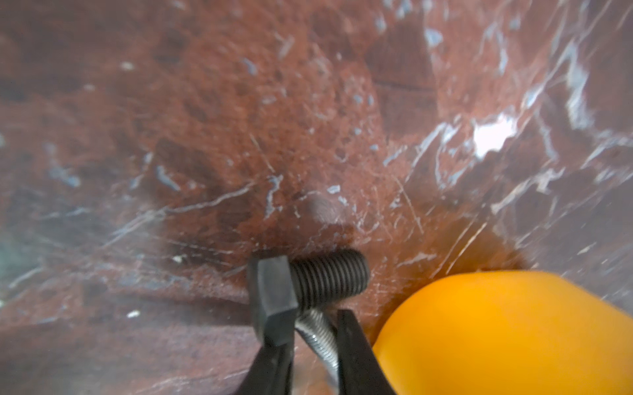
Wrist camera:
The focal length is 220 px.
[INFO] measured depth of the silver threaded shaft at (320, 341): 3 in.
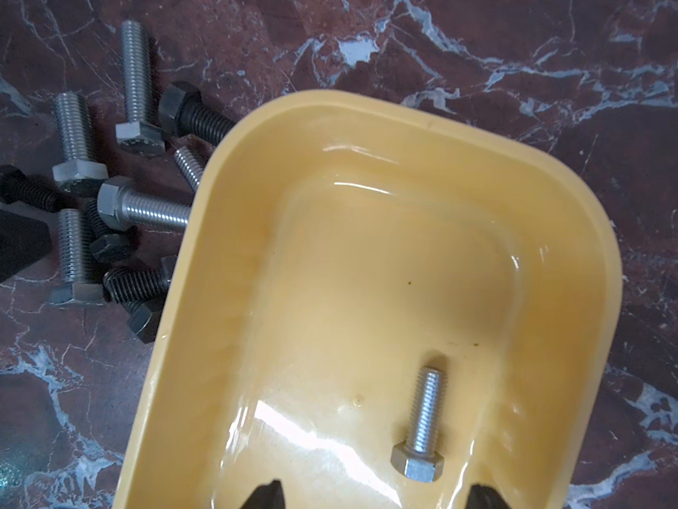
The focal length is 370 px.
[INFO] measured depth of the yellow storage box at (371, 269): 8 in.
